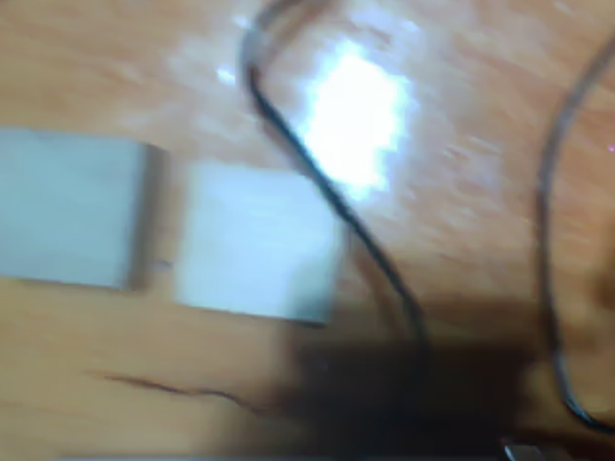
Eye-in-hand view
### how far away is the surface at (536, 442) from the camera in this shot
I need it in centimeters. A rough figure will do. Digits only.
34

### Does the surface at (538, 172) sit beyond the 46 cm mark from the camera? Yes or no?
no

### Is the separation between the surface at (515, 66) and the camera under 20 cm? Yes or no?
no

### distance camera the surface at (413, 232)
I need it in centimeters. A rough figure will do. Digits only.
33

